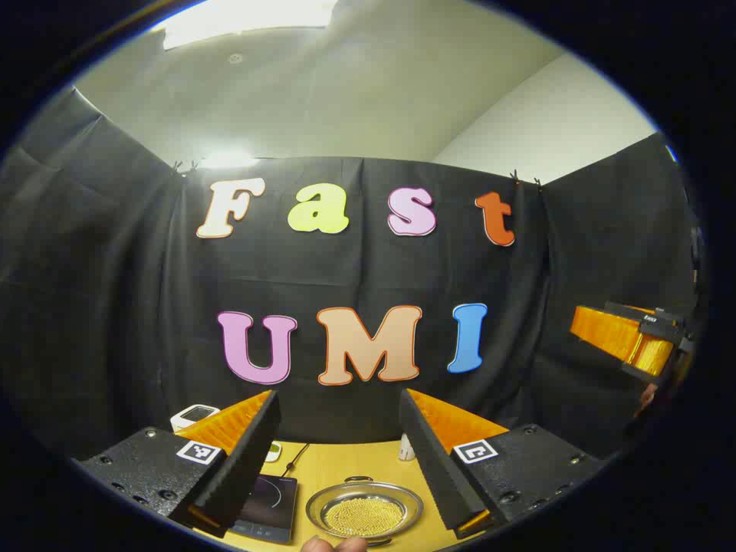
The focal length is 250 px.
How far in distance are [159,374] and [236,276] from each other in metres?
0.592

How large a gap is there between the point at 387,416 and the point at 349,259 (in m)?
0.677

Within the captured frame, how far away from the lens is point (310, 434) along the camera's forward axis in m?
0.728

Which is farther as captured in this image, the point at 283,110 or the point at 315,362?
the point at 283,110

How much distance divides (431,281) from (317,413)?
2.223 feet

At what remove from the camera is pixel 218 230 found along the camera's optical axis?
0.842 meters

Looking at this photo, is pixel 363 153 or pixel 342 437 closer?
pixel 342 437

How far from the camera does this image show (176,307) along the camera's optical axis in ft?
2.434

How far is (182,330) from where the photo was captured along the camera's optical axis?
28.59 inches

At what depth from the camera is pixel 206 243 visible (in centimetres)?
81.9

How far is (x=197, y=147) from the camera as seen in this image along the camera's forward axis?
1.967m

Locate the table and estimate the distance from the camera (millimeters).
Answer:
(349, 464), 599 millimeters

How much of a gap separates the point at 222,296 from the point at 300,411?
1.829ft

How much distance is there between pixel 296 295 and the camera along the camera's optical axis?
79.8cm

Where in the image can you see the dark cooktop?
[268, 501]

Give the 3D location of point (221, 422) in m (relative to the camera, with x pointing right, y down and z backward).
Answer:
(-0.072, 0.086, -0.087)

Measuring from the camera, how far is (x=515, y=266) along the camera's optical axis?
0.871 m

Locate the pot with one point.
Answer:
(364, 512)

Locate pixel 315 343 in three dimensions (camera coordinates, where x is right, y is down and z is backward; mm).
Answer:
(-171, 254, -772)

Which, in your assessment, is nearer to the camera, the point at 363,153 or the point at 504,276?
the point at 504,276
